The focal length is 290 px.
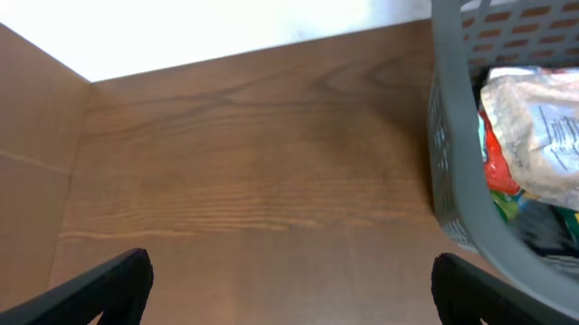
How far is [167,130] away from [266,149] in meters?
0.214

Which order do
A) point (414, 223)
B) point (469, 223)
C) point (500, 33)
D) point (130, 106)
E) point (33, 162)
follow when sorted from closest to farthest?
point (469, 223) → point (500, 33) → point (414, 223) → point (33, 162) → point (130, 106)

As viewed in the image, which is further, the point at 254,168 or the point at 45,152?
the point at 45,152

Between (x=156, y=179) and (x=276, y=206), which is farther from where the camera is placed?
(x=156, y=179)

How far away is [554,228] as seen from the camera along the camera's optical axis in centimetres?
35.2

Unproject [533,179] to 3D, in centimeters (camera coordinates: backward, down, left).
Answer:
(-28.1, 1.6, -23.4)

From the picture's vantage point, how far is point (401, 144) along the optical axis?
462 mm

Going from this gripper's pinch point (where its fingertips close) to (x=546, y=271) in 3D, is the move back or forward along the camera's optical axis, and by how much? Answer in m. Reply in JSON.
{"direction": "forward", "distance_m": 0.047}

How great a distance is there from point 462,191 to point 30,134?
0.684 meters

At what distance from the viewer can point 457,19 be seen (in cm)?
19.7

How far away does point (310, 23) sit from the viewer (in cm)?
53.2

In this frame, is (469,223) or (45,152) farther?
(45,152)

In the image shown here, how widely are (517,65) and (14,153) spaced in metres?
0.794

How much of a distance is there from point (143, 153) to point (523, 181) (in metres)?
0.596

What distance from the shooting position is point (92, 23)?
51.5cm

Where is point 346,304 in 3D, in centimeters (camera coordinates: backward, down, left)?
(-40.8, 19.9, -7.7)

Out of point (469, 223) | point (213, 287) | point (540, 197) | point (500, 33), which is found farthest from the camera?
point (213, 287)

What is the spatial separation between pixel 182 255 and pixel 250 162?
0.193 metres

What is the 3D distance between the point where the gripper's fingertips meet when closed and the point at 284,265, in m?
0.370

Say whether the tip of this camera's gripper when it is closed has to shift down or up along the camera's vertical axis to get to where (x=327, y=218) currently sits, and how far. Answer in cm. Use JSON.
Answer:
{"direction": "down", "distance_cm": 5.2}

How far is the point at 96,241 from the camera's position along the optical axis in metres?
0.534

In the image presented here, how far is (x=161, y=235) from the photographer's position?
1.668 feet

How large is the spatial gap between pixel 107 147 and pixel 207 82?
0.248 m

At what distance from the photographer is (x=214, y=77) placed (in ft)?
1.949

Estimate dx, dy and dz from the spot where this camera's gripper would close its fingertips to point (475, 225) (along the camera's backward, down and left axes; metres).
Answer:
(-0.061, 0.000, -0.099)

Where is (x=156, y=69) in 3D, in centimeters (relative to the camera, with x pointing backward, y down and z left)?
(-63.9, -20.3, 29.6)

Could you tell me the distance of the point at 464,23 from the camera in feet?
1.045
